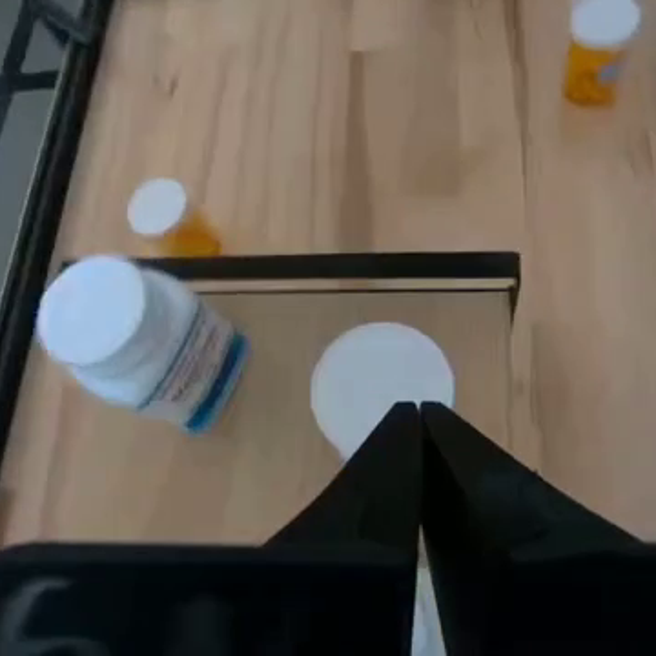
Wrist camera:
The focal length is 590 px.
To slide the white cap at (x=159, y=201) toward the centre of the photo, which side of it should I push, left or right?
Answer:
left
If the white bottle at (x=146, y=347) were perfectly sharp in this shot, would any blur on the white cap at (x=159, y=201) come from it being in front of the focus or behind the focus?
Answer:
behind the focus
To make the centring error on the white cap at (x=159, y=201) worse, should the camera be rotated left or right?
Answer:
right
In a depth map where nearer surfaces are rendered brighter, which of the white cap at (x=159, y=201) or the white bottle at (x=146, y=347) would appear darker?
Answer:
the white cap
